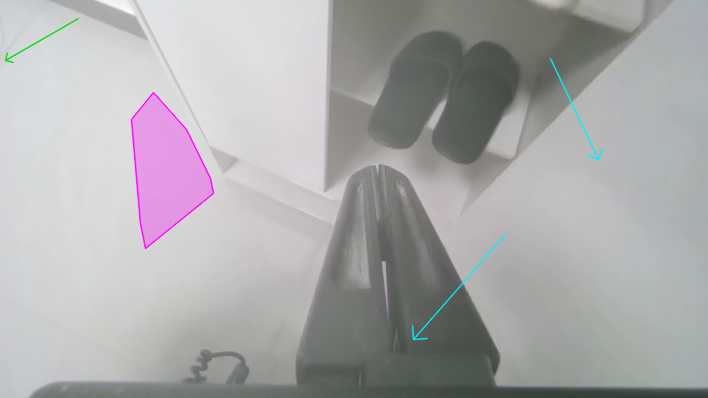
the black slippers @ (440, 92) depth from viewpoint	52 cm.
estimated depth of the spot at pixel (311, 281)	75 cm.
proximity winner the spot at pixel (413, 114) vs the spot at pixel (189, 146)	The spot at pixel (413, 114).
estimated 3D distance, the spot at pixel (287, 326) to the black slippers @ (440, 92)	52 cm.
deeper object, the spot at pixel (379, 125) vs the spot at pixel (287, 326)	The spot at pixel (287, 326).
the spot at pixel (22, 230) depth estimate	80 cm.
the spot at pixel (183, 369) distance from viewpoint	70 cm.
